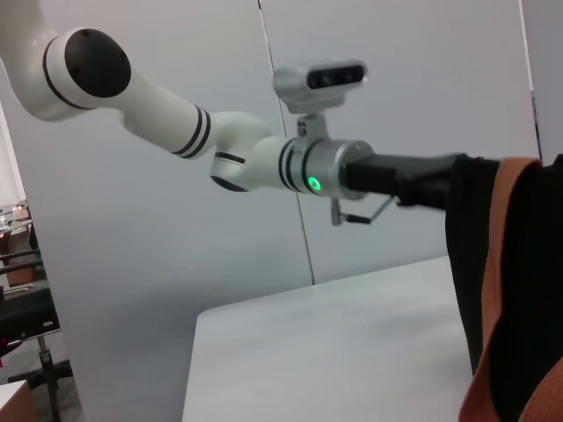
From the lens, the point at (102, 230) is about 822 mm away.
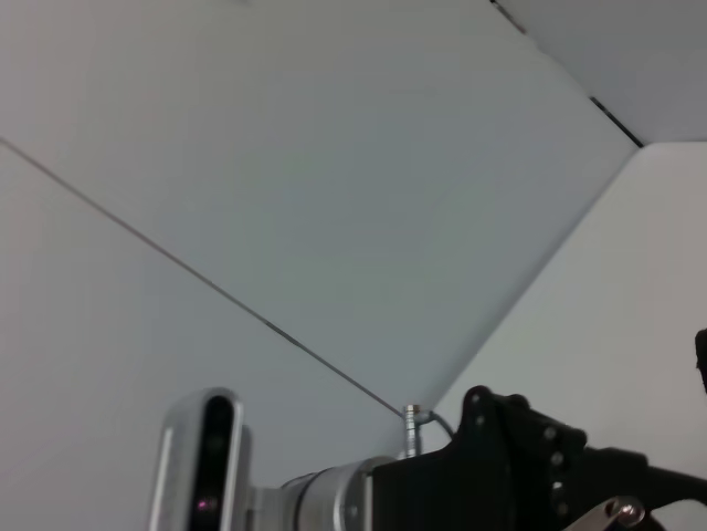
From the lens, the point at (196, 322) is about 699 mm away.
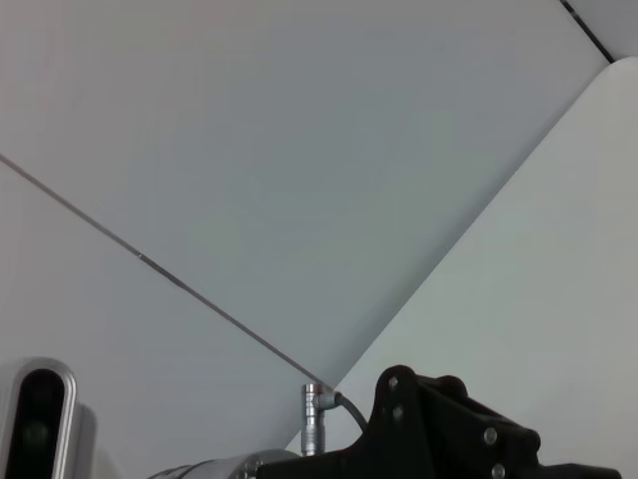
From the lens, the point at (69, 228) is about 638 mm away.
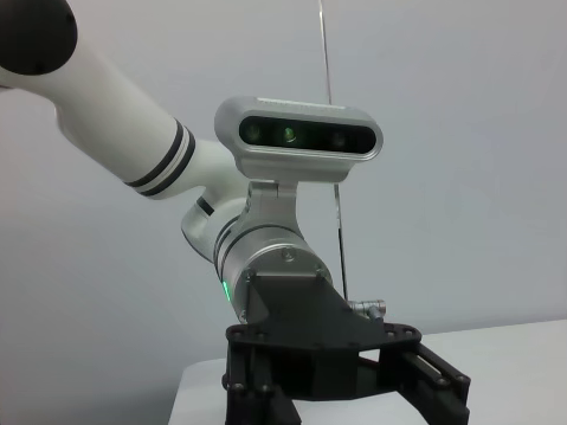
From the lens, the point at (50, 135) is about 796 mm away.
